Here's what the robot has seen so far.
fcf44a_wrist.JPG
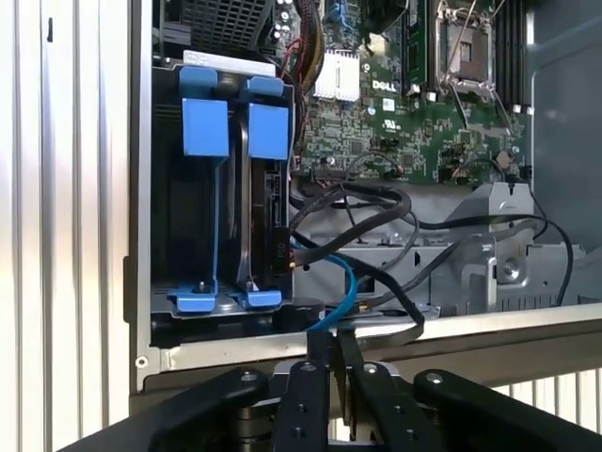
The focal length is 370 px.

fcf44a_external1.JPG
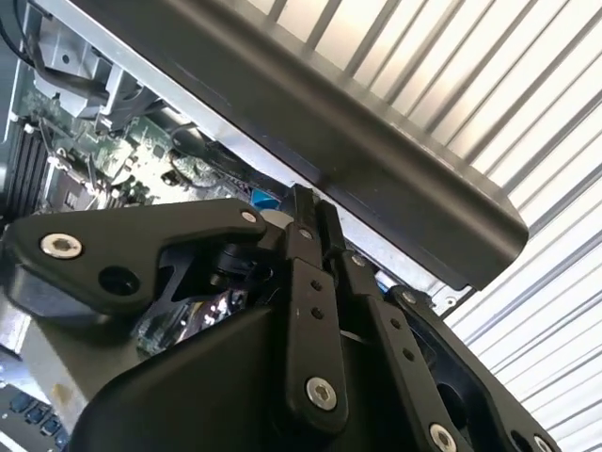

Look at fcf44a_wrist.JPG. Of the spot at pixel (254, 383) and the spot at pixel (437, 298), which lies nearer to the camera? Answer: The spot at pixel (254, 383)
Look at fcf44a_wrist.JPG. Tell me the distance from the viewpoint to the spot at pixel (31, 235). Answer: 0.29 m
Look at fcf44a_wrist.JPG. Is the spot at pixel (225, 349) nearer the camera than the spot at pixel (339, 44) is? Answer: Yes
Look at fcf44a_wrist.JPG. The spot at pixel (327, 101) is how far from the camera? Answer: 0.34 m
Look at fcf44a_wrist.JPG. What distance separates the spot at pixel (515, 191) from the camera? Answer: 0.32 m
